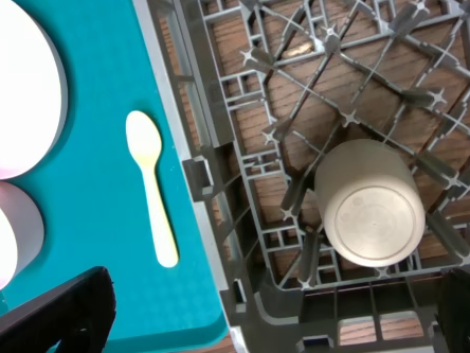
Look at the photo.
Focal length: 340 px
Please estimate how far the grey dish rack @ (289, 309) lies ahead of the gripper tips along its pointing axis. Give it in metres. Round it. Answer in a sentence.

The approach depth from the fingertips to the grey dish rack @ (289, 309) is about 0.14 metres.

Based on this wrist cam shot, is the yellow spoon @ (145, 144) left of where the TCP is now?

yes

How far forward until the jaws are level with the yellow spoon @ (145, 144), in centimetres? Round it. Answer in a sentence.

The gripper's remaining advance to be level with the yellow spoon @ (145, 144) is 23 centimetres.

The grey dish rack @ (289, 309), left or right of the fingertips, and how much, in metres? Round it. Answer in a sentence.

Laterally, the grey dish rack @ (289, 309) lies away from the gripper tips by 0.01 metres right.

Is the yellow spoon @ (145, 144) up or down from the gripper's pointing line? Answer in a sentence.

In the tool frame, the vertical direction toward the yellow spoon @ (145, 144) is down.

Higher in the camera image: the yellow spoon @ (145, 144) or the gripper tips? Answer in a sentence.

In the camera image, the yellow spoon @ (145, 144) appears higher than the gripper tips.

